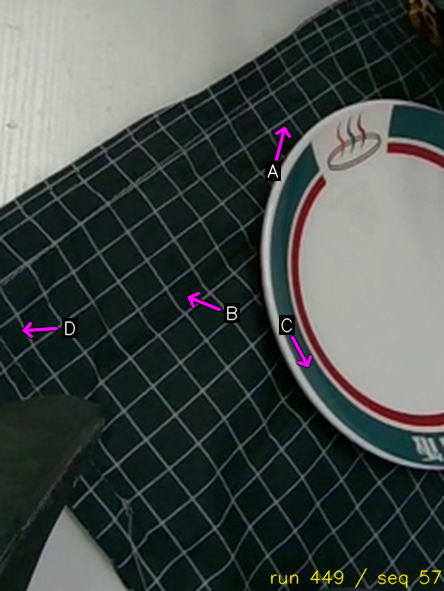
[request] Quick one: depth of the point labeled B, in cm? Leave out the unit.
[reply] 38.0
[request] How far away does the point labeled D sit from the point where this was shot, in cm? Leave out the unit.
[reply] 34.4
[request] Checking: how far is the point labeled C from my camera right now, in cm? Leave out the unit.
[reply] 38.8
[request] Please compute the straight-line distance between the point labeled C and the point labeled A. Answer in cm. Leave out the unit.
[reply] 12.8
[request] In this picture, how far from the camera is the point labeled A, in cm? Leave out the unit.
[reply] 41.5
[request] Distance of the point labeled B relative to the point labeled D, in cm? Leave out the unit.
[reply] 8.2
